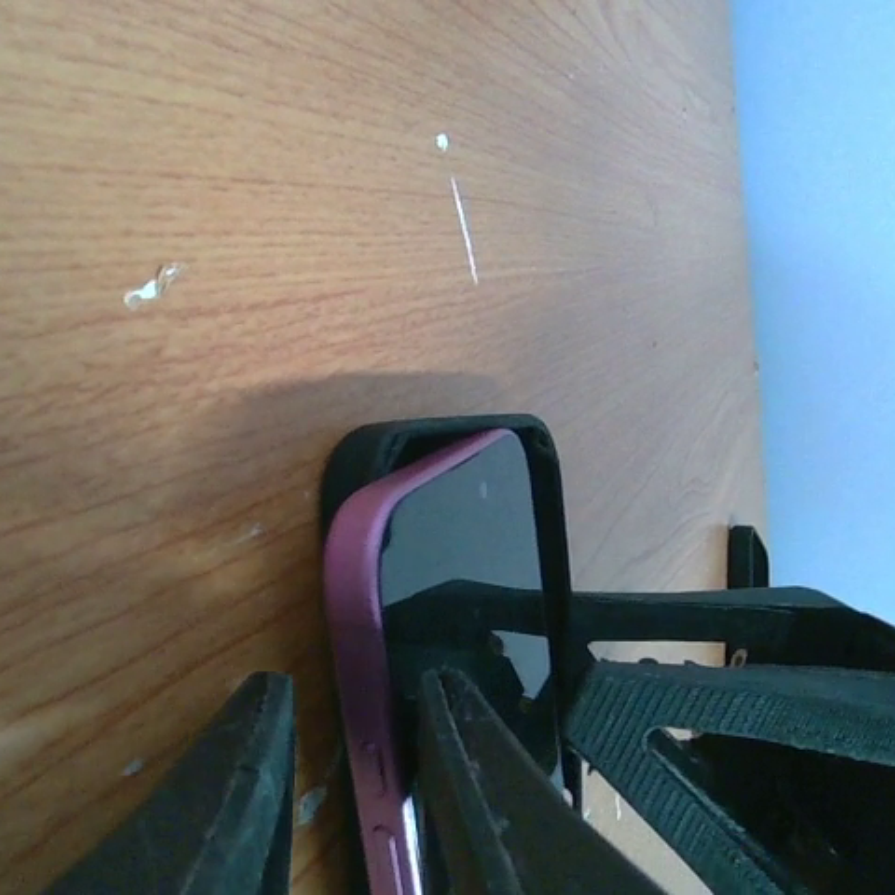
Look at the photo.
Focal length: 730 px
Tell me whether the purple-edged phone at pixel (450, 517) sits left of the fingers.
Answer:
Nope
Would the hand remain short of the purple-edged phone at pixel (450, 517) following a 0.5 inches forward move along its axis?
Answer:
Yep
